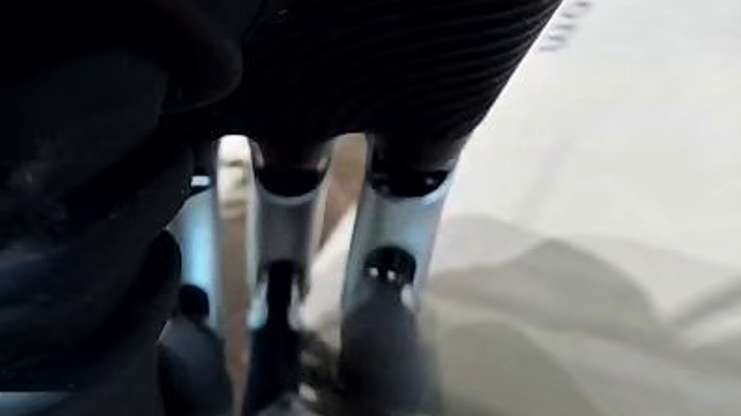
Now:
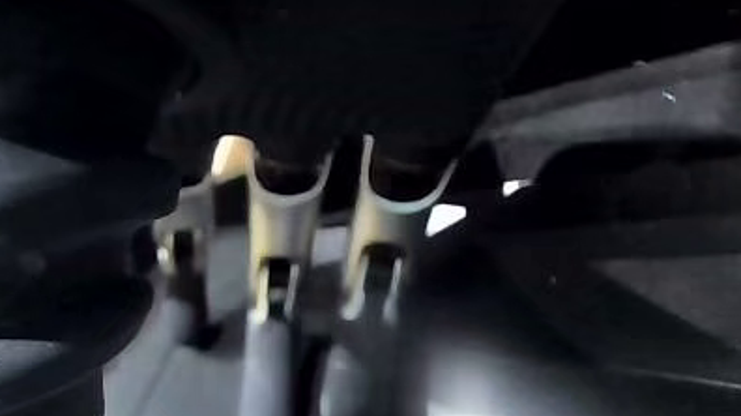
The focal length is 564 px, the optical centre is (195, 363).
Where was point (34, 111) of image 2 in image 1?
on the gripper
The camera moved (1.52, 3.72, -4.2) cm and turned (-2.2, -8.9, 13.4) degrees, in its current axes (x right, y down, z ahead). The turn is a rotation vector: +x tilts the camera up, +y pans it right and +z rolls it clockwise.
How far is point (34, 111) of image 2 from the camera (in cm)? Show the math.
Same point in image 1: it moves with the camera, so can't triangulate
Depth ≈ 4.6 cm
